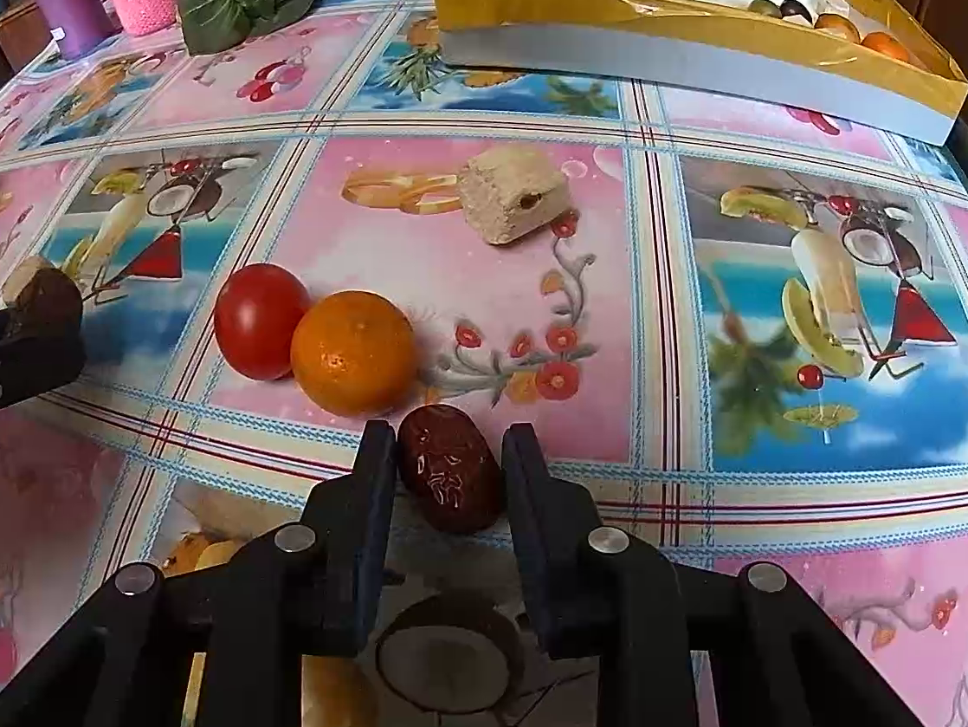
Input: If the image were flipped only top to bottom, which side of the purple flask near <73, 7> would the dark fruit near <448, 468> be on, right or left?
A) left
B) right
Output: B
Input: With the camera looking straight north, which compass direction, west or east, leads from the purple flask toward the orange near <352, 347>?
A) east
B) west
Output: A
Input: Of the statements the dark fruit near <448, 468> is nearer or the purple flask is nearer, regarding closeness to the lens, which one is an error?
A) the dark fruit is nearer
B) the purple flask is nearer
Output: B
